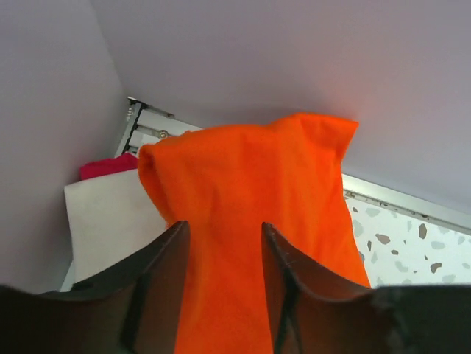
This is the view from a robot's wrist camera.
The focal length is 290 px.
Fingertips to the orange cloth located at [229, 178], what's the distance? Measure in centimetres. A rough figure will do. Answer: The orange cloth located at [229, 178] is 10cm away.
